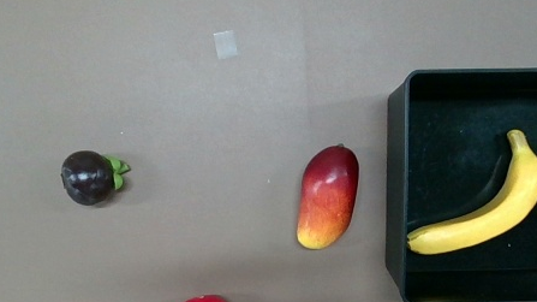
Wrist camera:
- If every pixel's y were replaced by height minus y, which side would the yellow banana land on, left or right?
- Right.
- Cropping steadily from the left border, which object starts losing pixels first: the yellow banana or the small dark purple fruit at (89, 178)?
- The small dark purple fruit.
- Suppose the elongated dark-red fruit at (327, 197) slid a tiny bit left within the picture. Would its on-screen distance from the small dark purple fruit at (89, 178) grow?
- No.
